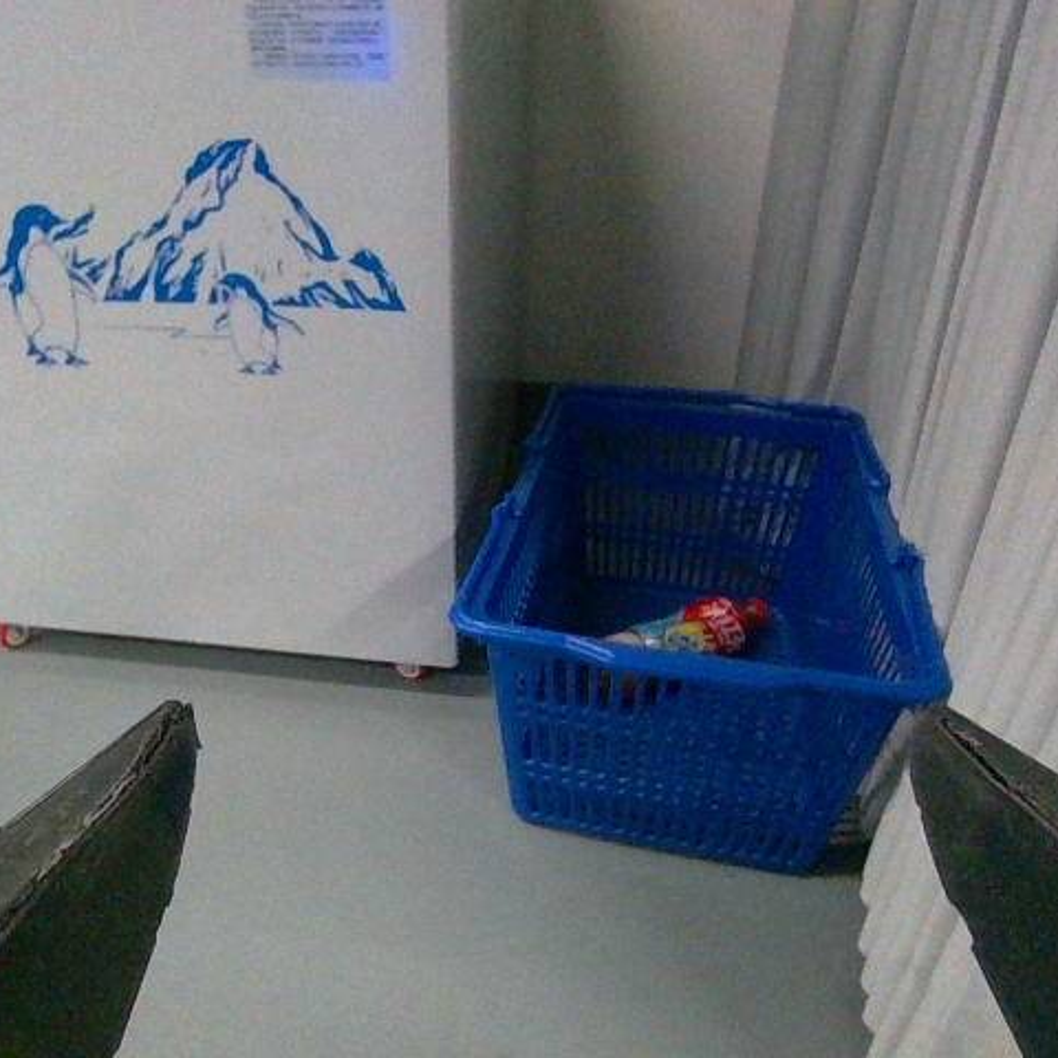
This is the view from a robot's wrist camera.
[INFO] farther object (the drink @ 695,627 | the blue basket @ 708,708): the drink
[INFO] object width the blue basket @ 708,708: 32.8 cm
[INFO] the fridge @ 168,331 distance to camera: 70.7 cm
